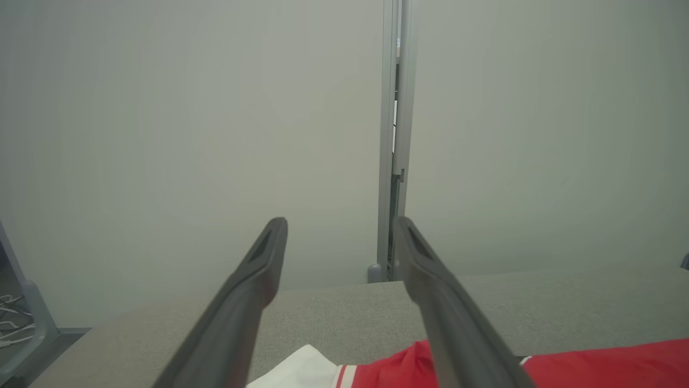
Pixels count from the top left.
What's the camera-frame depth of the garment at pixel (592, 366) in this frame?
About 10.1 in.
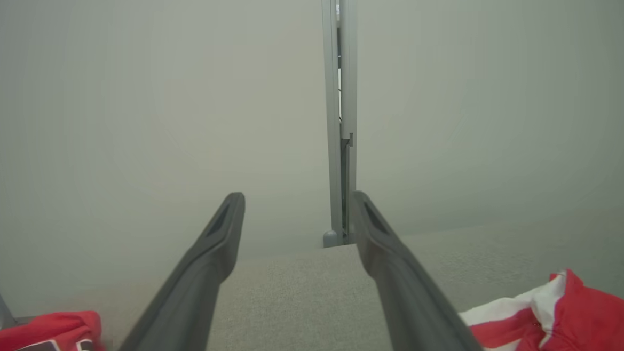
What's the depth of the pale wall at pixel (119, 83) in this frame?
About 21.6 in.
